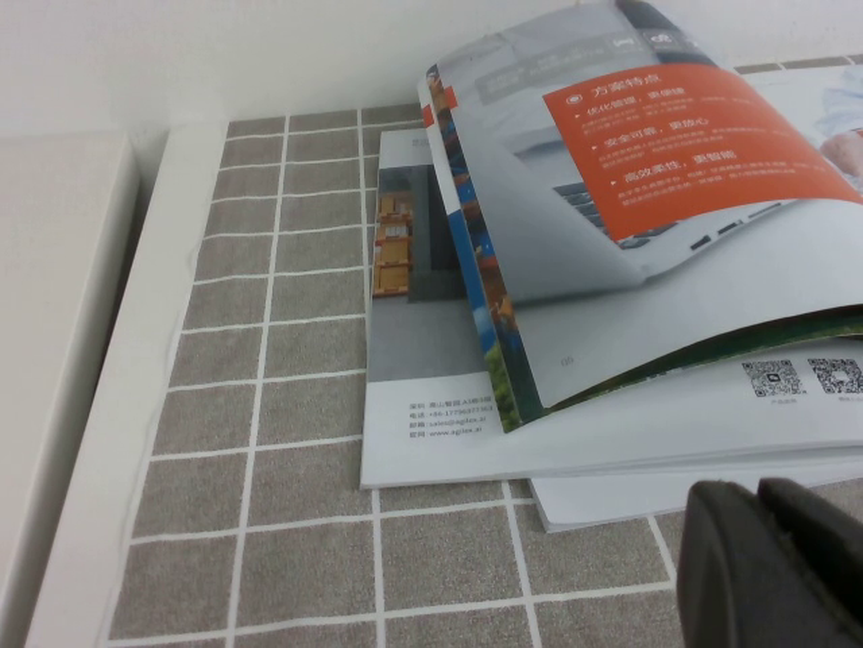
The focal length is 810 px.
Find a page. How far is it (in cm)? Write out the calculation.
Position in the image: (651, 215)
Endpoints: (471, 237), (793, 129)
Size in the image = sqrt((793 - 471)^2 + (237 - 129)^2) = 340 px
Physical size: about 14.6 cm
Distance from the camera = focal length * physical size / size in the image = 810 * 14.6 / 340 = 34.8 cm
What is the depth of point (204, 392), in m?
0.339
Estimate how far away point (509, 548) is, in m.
0.269
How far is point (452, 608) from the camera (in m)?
0.254
